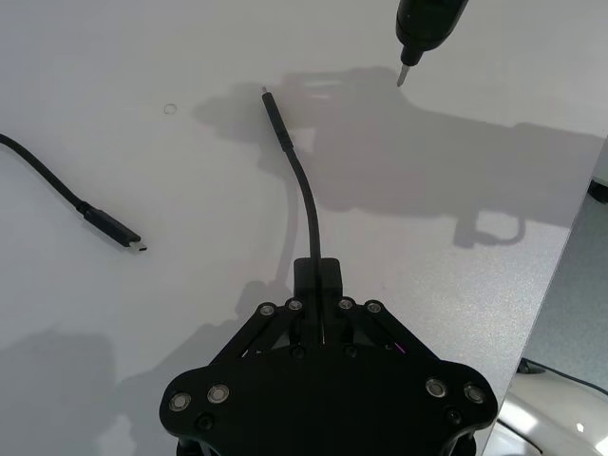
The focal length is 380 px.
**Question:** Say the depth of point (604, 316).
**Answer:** 50.1 inches, roughly.

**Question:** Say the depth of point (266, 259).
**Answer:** 7.7 inches, roughly.

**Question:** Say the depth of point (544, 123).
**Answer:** 9.4 inches, roughly.

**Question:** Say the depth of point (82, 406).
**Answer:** 6.4 inches, roughly.

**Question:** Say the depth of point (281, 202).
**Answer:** 8.2 inches, roughly.

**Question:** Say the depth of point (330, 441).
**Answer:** 3.5 inches, roughly.

